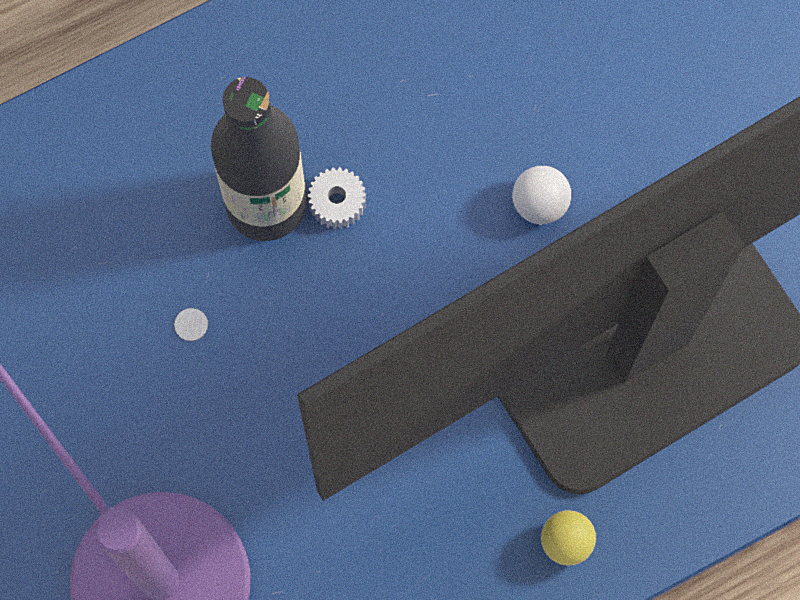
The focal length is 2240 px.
Question: distance camera the gear at <331, 187>
Measure in m. Reply in plain English.
Answer: Somewhere near 1.64 m.

Question: How far back from the lens is the bottle at <258, 163>? Measure in m. Reply in plain English.
Answer: About 1.50 m from the camera.

Question: What's the length of the vector from the ball at <541, 195> to the gear at <331, 187>? Measure in m. Reply in plain English.
Answer: Straight line: 0.15 m.

